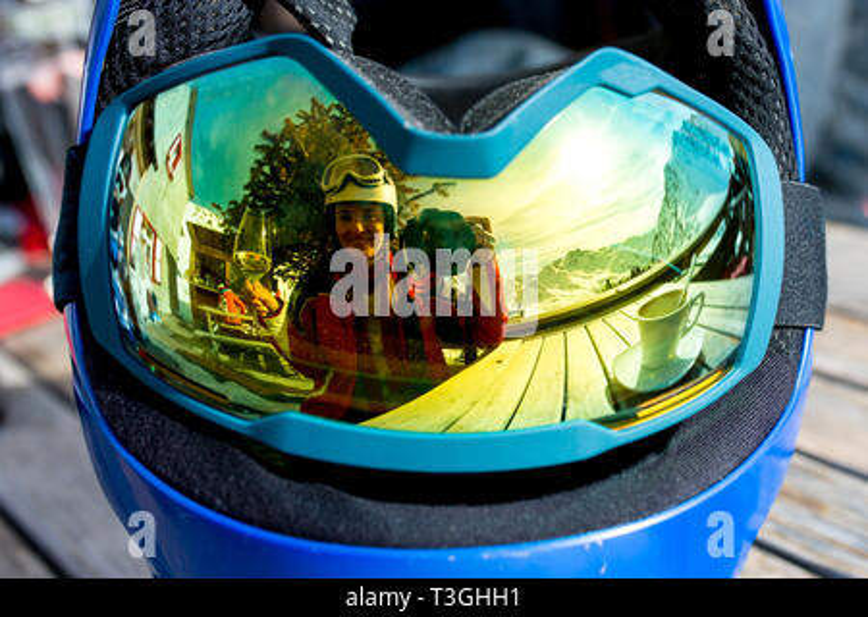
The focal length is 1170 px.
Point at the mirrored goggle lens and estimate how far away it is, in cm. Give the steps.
Location: (452, 278)
Opposite edges: (116, 243), (747, 278)
Apparent size = √((747 − 116)² + (278 − 243)²) = 632 px
True size ≈ 16.5 cm
Depth = focal length × true size ÷ apparent size = 1170 × 16.5 ÷ 632 = 30.5 cm
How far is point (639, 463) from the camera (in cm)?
32.4
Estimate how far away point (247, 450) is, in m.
0.32
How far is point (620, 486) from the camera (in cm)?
31.6
